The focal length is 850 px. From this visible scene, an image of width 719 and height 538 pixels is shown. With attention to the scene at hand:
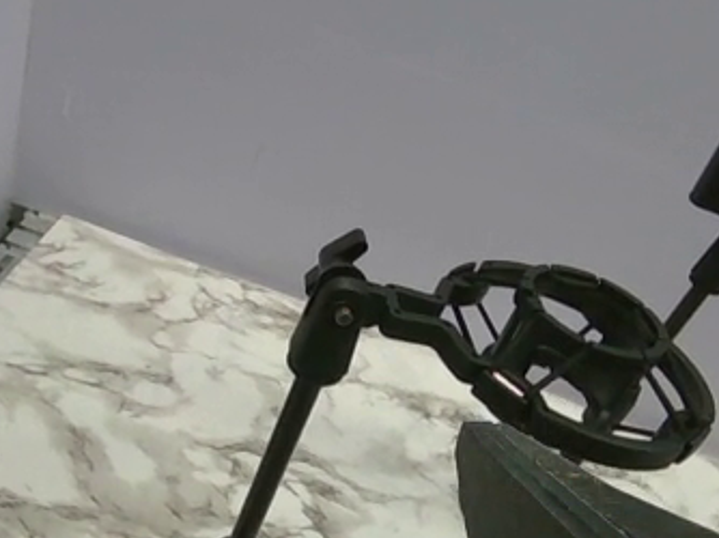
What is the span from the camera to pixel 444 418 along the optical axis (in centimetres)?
72.8

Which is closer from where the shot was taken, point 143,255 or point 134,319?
point 134,319

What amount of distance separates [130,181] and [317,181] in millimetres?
174

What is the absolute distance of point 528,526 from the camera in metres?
0.114

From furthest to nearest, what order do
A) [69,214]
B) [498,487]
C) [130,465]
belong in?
[69,214], [130,465], [498,487]

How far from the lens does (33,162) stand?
766 millimetres

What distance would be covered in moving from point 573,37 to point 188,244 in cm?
37.5

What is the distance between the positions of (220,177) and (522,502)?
665 mm

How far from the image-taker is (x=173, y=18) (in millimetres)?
688

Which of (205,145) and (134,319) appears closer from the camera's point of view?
(134,319)

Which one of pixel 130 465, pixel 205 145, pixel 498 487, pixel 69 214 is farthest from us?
pixel 69 214

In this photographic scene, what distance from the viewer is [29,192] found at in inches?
30.78

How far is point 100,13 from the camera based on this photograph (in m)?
0.691

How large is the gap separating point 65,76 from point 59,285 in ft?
0.599

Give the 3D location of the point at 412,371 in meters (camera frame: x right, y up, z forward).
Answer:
(0.046, -0.093, 0.769)

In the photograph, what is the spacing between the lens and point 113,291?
710 millimetres

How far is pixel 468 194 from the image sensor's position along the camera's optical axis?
737mm

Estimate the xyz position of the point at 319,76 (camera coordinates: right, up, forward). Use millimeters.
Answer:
(-34, 155, 699)

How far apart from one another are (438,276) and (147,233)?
0.274 meters

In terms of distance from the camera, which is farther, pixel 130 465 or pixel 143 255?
pixel 143 255

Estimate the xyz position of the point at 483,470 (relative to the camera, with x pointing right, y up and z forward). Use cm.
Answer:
(2.0, -3.2, 13.5)

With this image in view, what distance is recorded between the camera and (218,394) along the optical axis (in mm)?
652

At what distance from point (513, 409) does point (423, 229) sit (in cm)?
50.2
